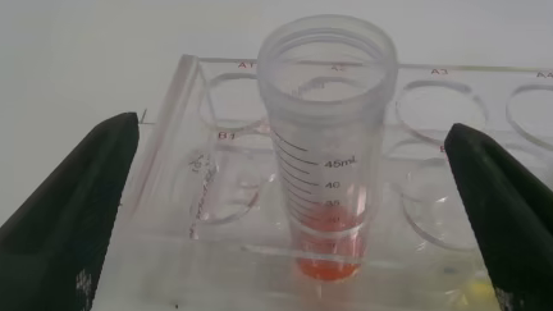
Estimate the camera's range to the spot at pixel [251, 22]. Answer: 297 mm
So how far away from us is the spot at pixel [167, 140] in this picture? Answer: 237 mm
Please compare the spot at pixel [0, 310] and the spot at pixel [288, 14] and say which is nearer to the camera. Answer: the spot at pixel [0, 310]
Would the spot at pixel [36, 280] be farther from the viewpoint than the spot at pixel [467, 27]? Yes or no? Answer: no
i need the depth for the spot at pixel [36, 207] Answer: 80 mm
